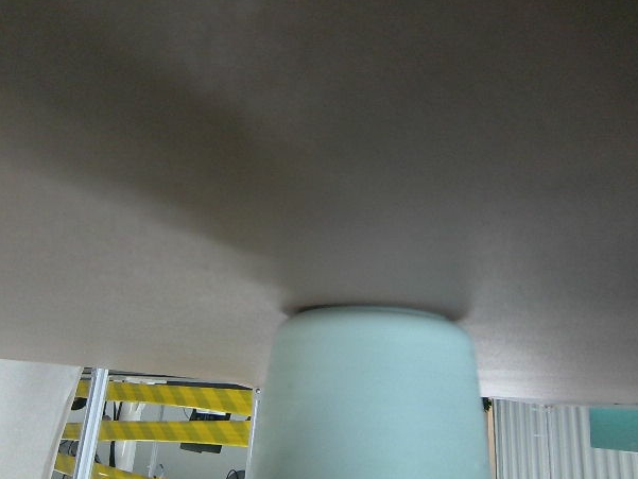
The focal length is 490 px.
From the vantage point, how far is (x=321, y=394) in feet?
0.35

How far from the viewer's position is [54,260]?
0.10 metres

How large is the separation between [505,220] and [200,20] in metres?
0.05

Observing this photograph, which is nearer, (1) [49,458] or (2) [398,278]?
(2) [398,278]

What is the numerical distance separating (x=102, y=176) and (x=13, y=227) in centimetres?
3.4

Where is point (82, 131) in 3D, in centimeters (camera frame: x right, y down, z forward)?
(-2.4, -1.1, 5.1)

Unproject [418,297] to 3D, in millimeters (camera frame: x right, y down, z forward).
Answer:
(23, 13, 113)

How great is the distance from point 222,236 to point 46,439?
1.28 m

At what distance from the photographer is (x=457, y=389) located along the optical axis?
110 millimetres

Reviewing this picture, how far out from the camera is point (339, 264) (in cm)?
9.1

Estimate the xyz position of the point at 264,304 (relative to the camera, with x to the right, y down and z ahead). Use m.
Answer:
(-0.015, 0.018, 0.135)

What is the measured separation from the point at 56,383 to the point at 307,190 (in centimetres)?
127.7

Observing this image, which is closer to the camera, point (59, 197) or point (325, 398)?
point (59, 197)

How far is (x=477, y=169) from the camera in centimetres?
5.2

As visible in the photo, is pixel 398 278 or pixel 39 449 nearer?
pixel 398 278

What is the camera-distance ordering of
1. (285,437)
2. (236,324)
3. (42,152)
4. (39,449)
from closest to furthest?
(42,152) → (285,437) → (236,324) → (39,449)

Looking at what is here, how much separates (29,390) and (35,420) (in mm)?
70

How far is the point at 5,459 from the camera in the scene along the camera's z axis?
105.0 centimetres

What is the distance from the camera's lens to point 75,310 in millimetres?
172

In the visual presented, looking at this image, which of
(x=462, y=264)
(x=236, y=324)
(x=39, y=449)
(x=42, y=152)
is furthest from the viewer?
(x=39, y=449)

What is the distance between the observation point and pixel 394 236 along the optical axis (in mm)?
73

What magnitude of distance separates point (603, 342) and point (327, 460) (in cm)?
10.6

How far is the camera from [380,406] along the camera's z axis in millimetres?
102
